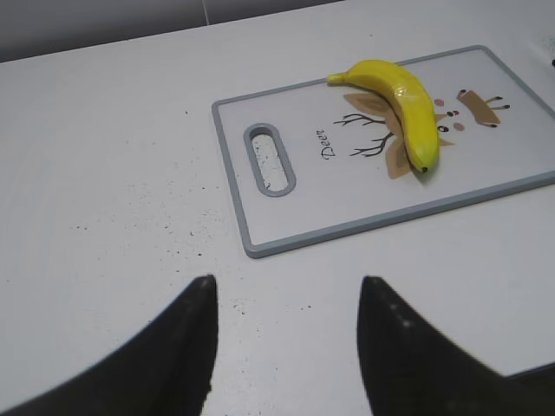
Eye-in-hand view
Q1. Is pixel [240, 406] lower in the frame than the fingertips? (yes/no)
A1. Yes

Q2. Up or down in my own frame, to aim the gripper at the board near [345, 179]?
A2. Down

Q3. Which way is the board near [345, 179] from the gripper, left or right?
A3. Right

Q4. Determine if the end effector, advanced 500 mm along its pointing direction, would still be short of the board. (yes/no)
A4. No

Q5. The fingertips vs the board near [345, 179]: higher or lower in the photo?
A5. Lower

